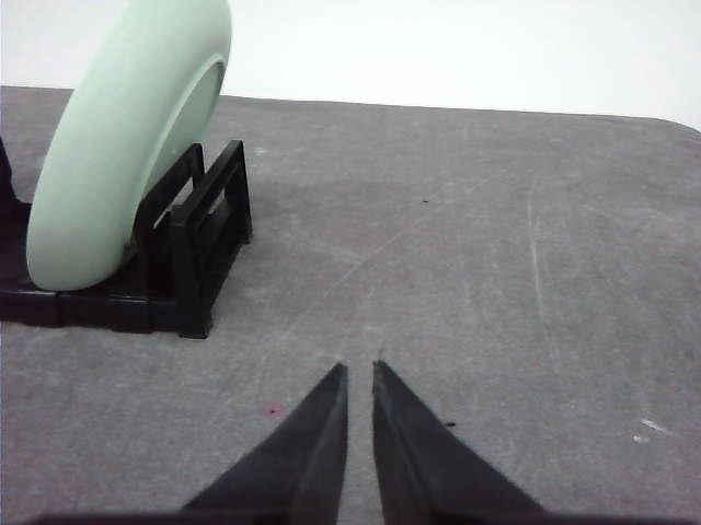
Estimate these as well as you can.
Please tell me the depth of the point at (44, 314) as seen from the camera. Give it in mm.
Looks like 289 mm.
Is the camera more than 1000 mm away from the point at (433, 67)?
No.
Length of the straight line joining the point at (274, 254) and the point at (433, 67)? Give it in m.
Approximately 0.410 m.
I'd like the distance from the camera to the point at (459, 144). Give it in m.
Approximately 0.567 m.
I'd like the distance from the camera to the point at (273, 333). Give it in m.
It's roughly 0.296 m from the lens.
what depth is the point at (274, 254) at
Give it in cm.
Its depth is about 36.7 cm.
